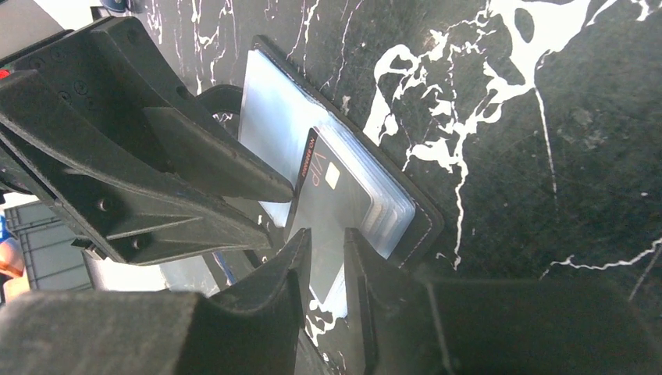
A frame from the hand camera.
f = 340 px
**Find the depth of the point at (579, 101). Use a full sentence.**
In camera coordinates, the point at (579, 101) has a depth of 3.5 inches.

**Camera distance of the point at (604, 154)? Use a full sentence.**
By my estimate, the point at (604, 154) is 3.5 inches from the camera.

**Camera-to-point at (460, 149) range? Use a full sentence.**
The image puts the point at (460, 149) at a depth of 4.8 inches.

